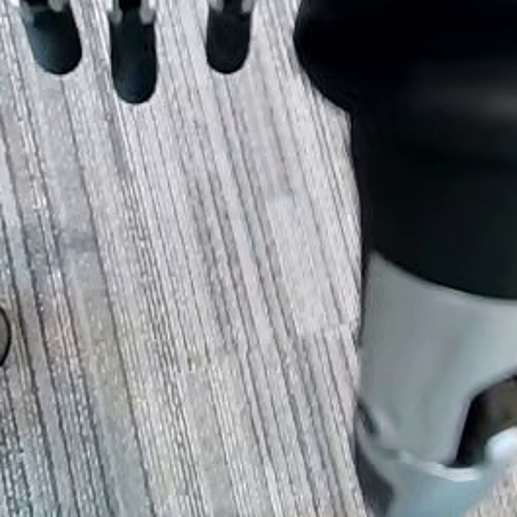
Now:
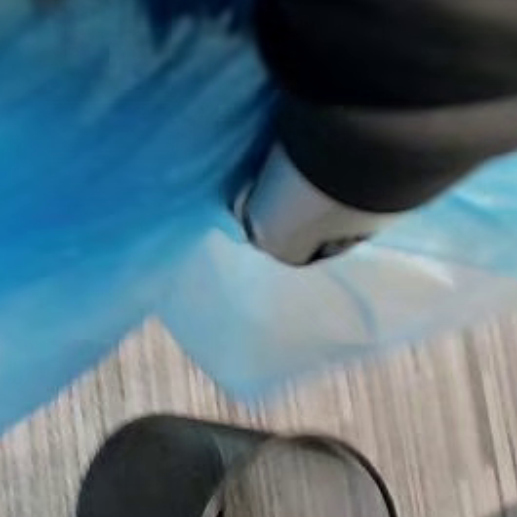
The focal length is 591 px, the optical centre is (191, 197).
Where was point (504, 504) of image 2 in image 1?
out of view
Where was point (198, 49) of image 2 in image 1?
out of view
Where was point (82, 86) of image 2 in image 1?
out of view
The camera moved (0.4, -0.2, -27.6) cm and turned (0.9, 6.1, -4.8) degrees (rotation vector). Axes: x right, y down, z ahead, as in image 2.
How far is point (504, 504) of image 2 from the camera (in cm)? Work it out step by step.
Match in image 1: out of view, so can't triangulate
Depth by eye: about 101.3 cm
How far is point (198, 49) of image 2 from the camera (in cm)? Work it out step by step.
Match in image 1: out of view, so can't triangulate
Depth by eye: about 9.4 cm
